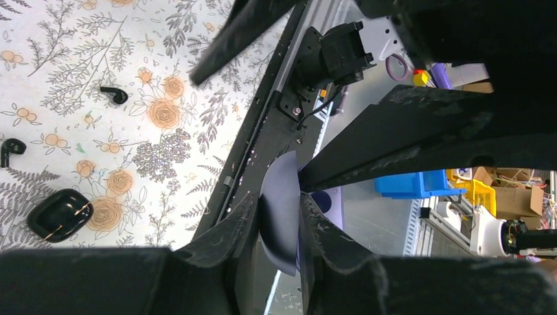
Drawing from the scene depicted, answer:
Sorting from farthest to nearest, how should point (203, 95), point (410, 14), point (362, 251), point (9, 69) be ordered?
point (203, 95) > point (9, 69) > point (410, 14) > point (362, 251)

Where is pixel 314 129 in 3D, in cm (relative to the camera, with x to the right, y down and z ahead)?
(6.9, -5.3, 56.0)

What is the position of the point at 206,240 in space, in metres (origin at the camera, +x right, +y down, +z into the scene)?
(-0.021, 0.024, 0.085)

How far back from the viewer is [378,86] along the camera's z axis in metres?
0.710

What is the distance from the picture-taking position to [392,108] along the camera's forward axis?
14.2 cm

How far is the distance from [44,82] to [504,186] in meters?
3.717

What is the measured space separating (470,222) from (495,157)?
955mm

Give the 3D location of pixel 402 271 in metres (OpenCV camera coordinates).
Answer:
(0.014, 0.013, 0.033)

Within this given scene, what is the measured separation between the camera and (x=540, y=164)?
9.9 centimetres

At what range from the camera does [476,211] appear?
888 mm

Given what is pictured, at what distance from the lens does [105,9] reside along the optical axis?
1.227 ft

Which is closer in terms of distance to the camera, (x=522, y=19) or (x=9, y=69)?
(x=522, y=19)

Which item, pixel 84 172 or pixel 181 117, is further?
pixel 181 117

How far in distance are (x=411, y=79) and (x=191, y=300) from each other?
0.879 metres

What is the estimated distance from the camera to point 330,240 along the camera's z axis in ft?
0.281

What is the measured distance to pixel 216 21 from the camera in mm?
468

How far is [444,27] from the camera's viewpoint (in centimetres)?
12.6

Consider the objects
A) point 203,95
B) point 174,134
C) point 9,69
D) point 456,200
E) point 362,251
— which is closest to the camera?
point 362,251

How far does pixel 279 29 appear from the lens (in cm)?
54.5

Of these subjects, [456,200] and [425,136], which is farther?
[456,200]

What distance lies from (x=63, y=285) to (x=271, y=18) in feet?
0.288

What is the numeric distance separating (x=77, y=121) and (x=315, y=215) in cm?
34.3

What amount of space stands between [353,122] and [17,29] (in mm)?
379
